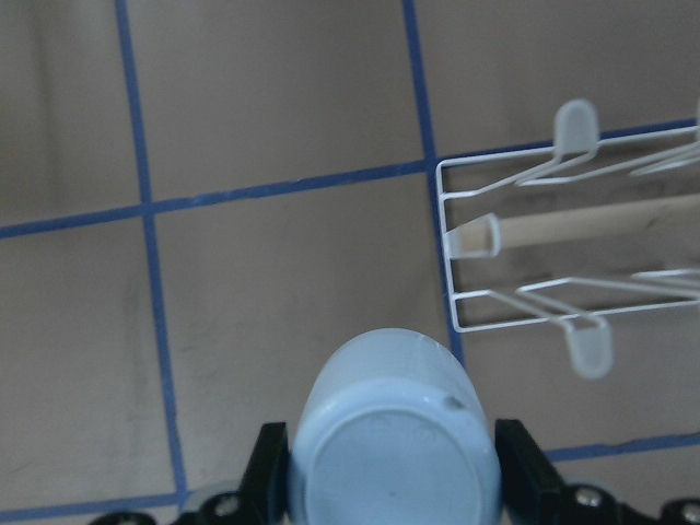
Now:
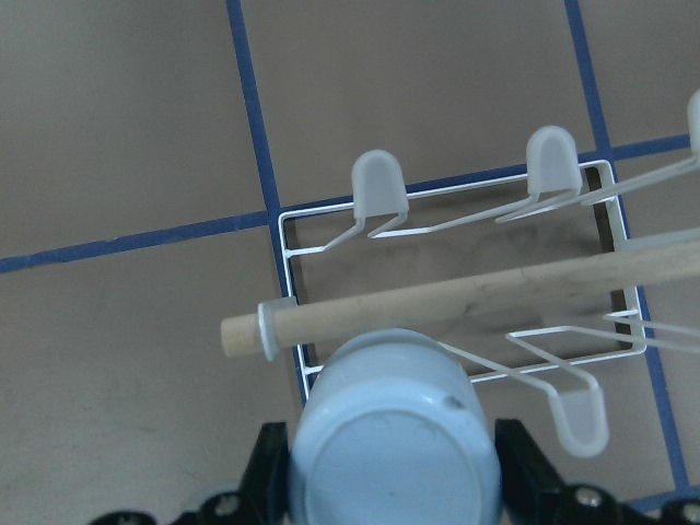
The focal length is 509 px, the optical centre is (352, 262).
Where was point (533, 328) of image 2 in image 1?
[658, 273]
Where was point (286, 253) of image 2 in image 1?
[441, 196]
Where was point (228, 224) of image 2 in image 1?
[391, 171]
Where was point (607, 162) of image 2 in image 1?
out of view
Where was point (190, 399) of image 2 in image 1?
[355, 316]
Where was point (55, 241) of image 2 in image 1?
[248, 180]
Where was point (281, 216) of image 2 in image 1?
[440, 163]
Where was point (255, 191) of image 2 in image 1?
[415, 143]
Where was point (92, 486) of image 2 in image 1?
[273, 380]
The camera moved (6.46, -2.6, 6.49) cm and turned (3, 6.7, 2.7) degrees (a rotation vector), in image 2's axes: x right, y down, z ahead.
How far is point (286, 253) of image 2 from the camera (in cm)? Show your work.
In image 1: (441, 196)
Lens distortion: small
Corrected for the turn = (441, 196) rotated by (-3, -6.7, -2.7) degrees = (378, 221)
Parallax in x = 378 − 286 = 92 px
Pixels from centre = 378 − 352 = 26 px
Depth = (focal length × move right − pixels from centre × move ahead) / parallax = (509 × 6.46 − 26 × 6.49) / 92 = (3288.14 − 168.74) / 92 = 3119.4 / 92 = 33.9 cm
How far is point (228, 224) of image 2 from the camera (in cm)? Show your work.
In image 1: (391, 171)
Lens distortion: small
Corrected for the turn = (391, 171) rotated by (-3, -6.7, -2.7) degrees = (328, 198)
Parallax in x = 328 − 228 = 100 px
Pixels from centre = 328 − 352 = -24 px
Depth = (focal length × move right − pixels from centre × move ahead) / parallax = (509 × 6.46 − (-24) × 6.49) / 100 = (3288.14 − (-155.76)) / 100 = 3443.9 / 100 = 34.4 cm
